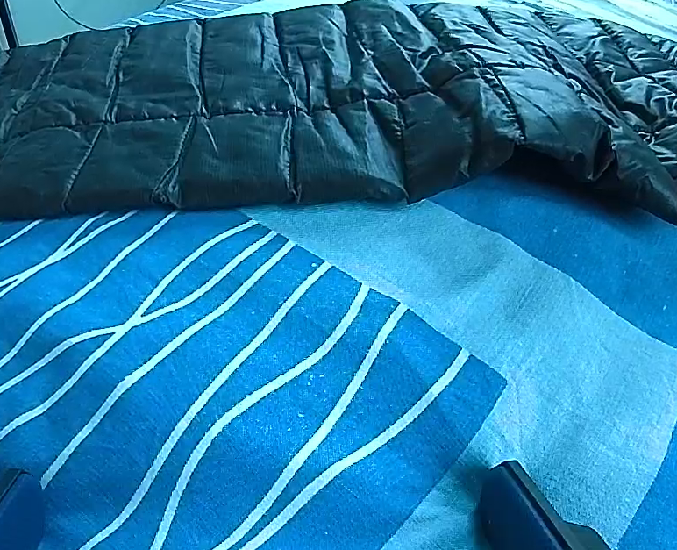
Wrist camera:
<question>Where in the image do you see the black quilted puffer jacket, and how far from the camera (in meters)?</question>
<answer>(255, 114), 0.188 metres</answer>
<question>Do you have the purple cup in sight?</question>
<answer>No</answer>
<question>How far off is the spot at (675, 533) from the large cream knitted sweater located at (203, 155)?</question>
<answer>I can't spot any large cream knitted sweater.</answer>
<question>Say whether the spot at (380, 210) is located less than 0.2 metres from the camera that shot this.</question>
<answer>Yes</answer>
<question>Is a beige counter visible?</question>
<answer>No</answer>
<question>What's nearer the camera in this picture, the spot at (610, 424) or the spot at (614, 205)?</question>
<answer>The spot at (610, 424)</answer>
